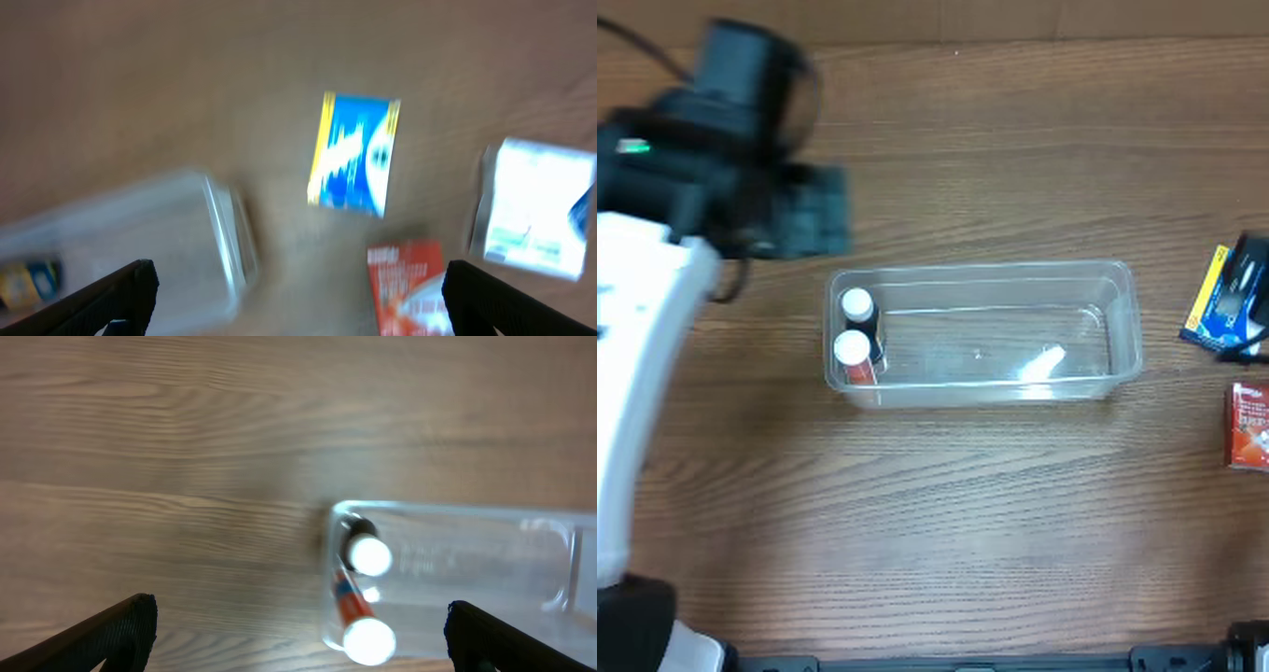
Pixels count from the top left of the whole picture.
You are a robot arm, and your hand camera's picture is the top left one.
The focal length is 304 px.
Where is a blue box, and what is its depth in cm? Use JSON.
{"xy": [355, 153], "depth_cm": 31.8}
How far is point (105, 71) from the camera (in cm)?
42.3
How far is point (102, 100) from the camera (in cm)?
41.6
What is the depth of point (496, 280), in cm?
7.4
